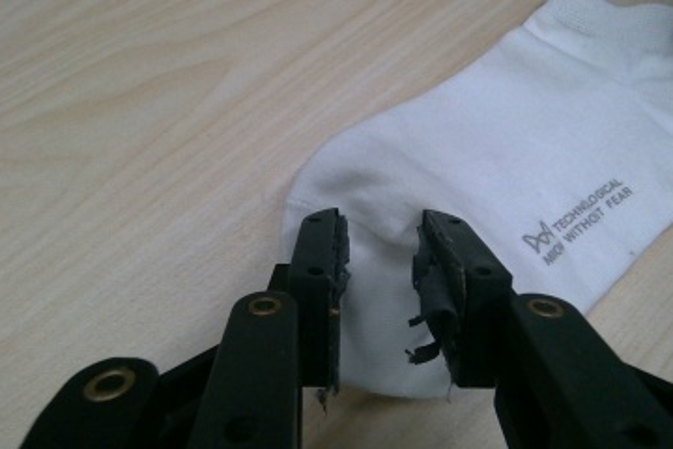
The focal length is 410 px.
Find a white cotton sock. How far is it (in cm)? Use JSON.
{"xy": [572, 141], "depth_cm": 13.3}
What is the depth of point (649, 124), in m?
0.137
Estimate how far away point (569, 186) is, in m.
0.119
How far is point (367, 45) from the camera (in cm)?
14.8
